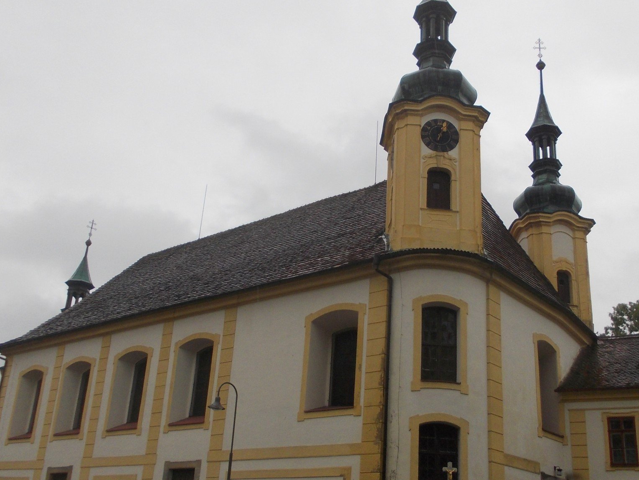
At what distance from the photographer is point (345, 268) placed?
17153mm

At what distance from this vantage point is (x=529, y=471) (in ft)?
54.3

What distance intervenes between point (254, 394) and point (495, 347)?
19.0ft

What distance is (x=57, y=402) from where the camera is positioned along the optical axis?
2354 cm

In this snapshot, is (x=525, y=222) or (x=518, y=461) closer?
(x=518, y=461)

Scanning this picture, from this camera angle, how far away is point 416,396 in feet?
50.0

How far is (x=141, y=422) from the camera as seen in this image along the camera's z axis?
800 inches

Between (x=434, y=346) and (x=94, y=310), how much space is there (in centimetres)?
1373

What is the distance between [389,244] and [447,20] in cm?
792

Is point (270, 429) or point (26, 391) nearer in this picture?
point (270, 429)

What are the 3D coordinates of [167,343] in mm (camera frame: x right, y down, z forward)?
(-4215, 2886, 20897)

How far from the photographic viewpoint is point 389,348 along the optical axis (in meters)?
15.9

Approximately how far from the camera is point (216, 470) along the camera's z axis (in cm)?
1773

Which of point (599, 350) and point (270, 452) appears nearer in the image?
point (270, 452)

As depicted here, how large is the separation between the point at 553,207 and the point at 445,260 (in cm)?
906

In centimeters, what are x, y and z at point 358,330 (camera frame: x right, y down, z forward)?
(88, 201, 1654)

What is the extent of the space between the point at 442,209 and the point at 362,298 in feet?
9.39

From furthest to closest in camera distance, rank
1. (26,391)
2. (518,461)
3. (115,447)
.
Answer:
(26,391)
(115,447)
(518,461)

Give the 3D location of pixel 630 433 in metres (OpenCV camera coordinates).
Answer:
(7.79, 4.83, 18.45)

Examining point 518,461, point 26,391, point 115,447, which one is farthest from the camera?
point 26,391

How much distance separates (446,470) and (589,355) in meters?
8.68

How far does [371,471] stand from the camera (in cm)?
1484

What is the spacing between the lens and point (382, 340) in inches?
630
